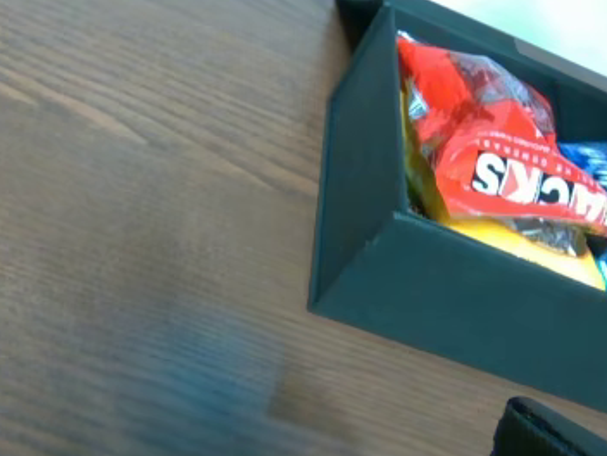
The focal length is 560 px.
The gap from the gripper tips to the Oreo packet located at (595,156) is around 34 cm.
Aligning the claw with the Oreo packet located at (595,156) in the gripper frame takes 22 cm right and 4 cm down.
